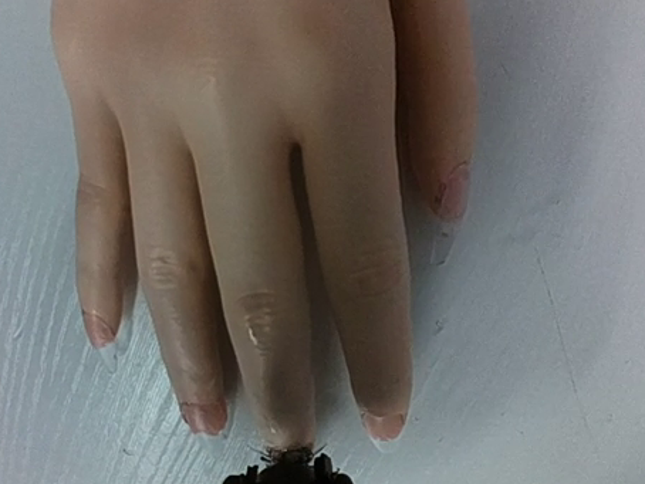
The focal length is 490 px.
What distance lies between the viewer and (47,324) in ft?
0.372

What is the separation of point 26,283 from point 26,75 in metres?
0.054

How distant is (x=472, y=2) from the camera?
0.354 ft

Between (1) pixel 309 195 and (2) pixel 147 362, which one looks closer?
(1) pixel 309 195

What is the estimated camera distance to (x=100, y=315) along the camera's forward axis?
0.103 m

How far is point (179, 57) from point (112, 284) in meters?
0.053

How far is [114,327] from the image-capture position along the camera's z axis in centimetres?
10.6

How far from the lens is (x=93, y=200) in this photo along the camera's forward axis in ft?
0.313

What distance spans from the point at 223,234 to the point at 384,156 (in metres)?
0.033

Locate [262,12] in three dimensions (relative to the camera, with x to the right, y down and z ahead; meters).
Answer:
(-0.010, -0.039, 0.075)

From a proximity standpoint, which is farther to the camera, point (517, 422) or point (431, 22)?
point (517, 422)

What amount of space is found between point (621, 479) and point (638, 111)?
0.119 m

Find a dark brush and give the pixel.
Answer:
(289, 457)

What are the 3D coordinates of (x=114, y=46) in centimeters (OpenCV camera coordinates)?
(-3.8, -3.6, 7.9)

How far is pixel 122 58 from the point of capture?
80mm

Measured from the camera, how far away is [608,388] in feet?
0.416

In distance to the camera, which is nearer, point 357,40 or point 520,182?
point 357,40

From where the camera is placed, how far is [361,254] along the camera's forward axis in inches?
3.59
